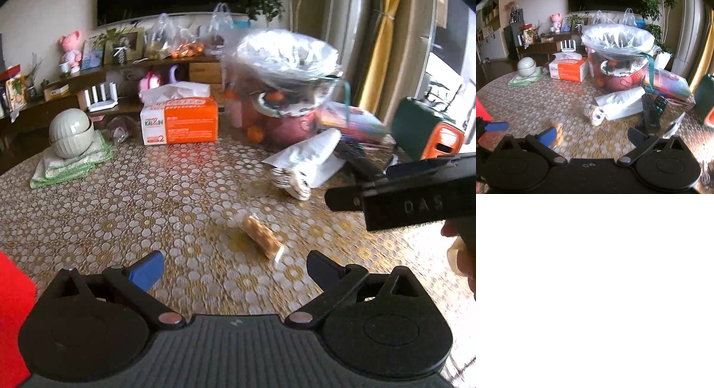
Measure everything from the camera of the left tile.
Does the camera see the small tan snack packet located at (262, 236) at a greater distance than the patterned table located at (148, 203)?
A. No B. Yes
A
Order the orange tissue box located at (181, 119) and the surface at (106, 96) by distance to the camera: which is closest?
A. the surface at (106, 96) B. the orange tissue box located at (181, 119)
B
Report the point-to-point distance between the small tan snack packet located at (262, 236) and the surface at (215, 81).
A. 242.2 cm B. 136.5 cm C. 429.7 cm
B
Depth to the surface at (215, 81), please.
A. 131.5 cm B. 231.8 cm
A
Out of the surface at (99, 159) and the surface at (175, 37), which is closer in?
A. the surface at (175, 37) B. the surface at (99, 159)
B
Depth of the surface at (398, 162) from the viewer?
A. 42.3 cm B. 63.6 cm
A
What's the distance to the surface at (59, 115) from the camera position?
A. 28.4 cm B. 93.7 cm C. 15.6 cm D. 51.6 cm
A
